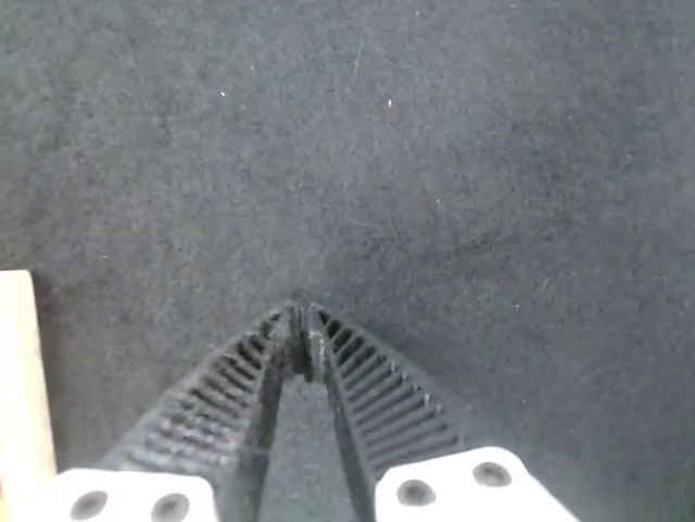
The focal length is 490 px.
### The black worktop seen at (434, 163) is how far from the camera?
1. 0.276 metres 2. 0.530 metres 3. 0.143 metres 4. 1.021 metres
3.

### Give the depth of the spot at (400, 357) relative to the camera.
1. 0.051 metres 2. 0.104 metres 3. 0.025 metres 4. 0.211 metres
2.

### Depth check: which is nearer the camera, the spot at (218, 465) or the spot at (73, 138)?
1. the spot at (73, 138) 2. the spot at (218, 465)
2.

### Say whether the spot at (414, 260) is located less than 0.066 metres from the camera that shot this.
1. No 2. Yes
1.

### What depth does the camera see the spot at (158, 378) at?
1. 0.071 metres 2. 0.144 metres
2.

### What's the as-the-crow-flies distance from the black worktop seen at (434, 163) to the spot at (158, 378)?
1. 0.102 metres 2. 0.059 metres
1.

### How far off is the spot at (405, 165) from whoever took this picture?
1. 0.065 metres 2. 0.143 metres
2.

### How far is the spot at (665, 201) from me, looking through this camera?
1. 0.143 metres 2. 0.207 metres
1.

